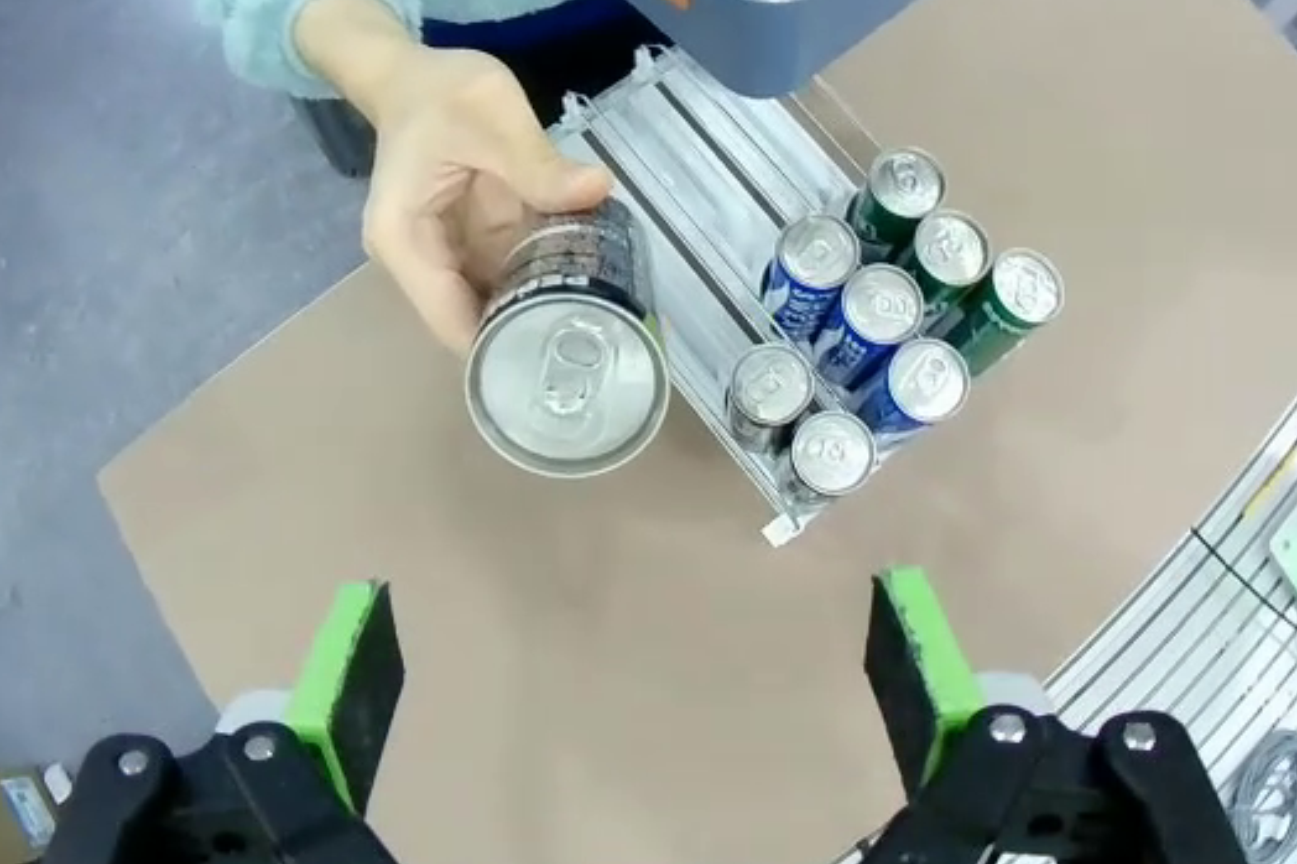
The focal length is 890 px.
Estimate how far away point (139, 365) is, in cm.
163.8
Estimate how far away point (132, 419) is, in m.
1.601
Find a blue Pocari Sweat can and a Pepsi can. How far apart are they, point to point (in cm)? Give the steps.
Blue Pocari Sweat can: pixel (815, 256), depth ≈ 54.8 cm
Pepsi can: pixel (919, 392), depth ≈ 51.7 cm
Offset across the image ≈ 10.2 cm
Depth offset = 54.8 - 51.7 = 3.1 cm
Straight-line distance = √(offset across the image² + depth offset²) = √(10.2² + 3.1²) = 10.7 cm
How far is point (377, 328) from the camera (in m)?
0.697
